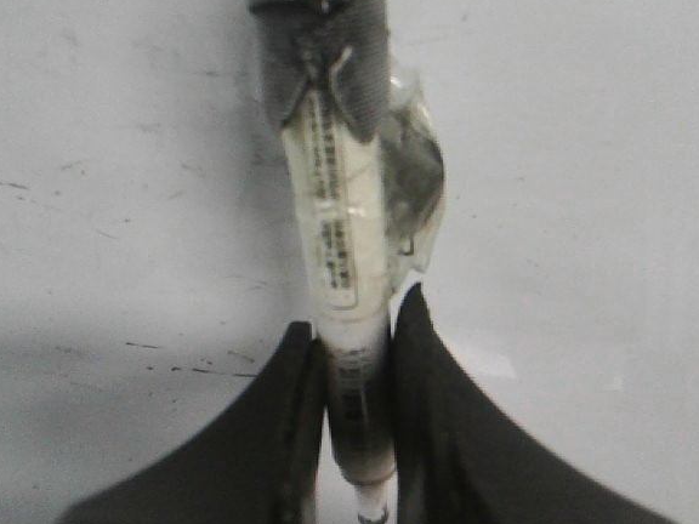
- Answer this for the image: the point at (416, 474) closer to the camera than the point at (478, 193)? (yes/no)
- Yes
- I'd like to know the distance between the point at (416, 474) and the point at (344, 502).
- 10.5 centimetres
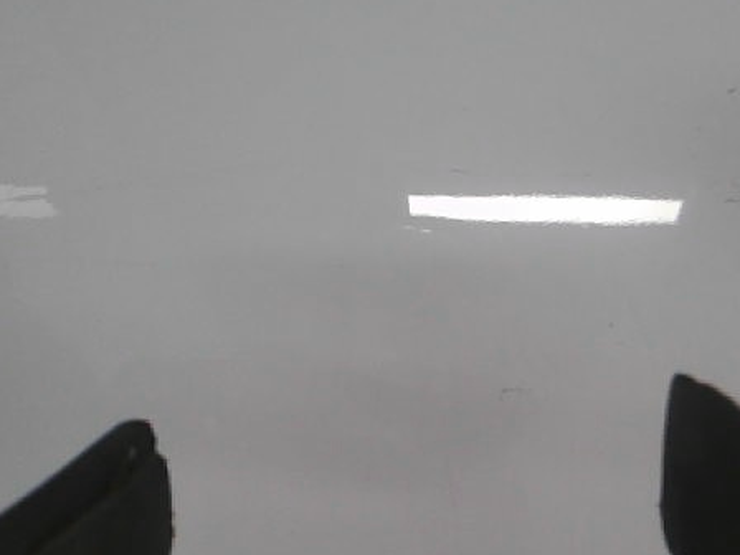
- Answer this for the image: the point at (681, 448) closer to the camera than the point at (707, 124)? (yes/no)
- Yes
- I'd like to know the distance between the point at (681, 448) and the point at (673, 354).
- 26.8 centimetres
